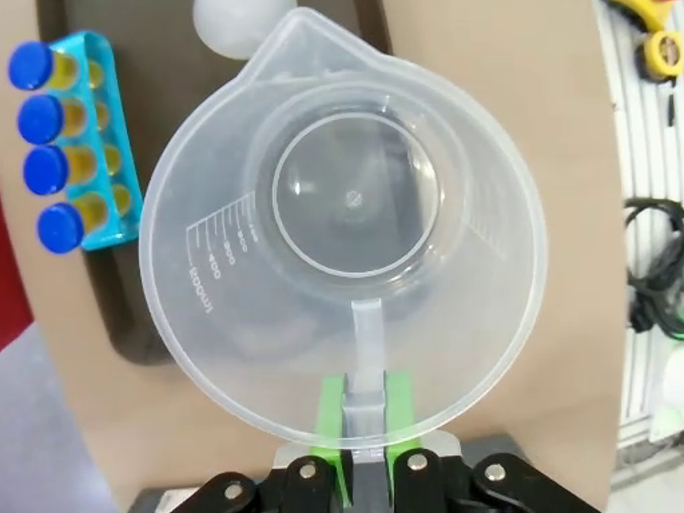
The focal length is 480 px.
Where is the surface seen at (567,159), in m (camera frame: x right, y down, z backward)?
(0.209, -0.091, -0.413)

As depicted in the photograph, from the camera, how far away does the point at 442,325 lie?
14.4 centimetres

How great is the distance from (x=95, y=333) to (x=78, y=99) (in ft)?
0.74

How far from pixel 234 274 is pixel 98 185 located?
0.24m

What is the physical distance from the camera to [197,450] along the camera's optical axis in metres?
0.46

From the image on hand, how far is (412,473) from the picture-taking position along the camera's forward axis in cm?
9.8

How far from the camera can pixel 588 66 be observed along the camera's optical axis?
394 millimetres

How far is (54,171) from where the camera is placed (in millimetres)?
274

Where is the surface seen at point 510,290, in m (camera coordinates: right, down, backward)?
(0.042, 0.008, -0.115)

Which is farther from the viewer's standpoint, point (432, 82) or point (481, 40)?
point (481, 40)

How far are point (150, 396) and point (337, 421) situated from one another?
388mm

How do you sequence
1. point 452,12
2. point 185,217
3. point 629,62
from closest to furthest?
1. point 185,217
2. point 452,12
3. point 629,62

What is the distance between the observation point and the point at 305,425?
0.11 metres

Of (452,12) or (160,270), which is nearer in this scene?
(160,270)

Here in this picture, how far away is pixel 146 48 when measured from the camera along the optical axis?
1.191ft

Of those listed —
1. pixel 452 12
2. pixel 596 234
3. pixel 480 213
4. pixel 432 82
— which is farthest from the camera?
pixel 596 234

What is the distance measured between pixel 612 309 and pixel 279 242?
404 millimetres

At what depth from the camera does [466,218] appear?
165 millimetres

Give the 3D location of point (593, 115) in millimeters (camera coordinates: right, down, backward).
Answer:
(239, -135, -405)

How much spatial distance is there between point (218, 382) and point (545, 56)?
1.350ft

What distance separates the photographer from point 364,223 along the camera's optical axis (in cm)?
20.2

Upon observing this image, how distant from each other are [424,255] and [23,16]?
0.43m
